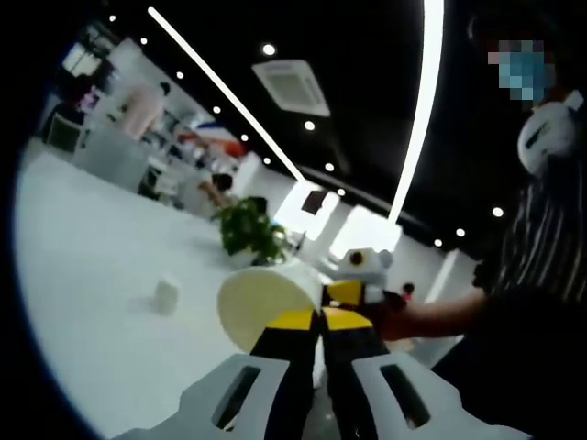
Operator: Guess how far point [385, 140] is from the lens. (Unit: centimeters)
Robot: 273.5 cm
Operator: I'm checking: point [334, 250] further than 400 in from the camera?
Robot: nope
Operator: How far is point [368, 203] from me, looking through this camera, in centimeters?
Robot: 581.2 cm
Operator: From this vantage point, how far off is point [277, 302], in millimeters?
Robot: 111 mm
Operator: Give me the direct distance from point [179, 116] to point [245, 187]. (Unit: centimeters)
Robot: 339.2 cm
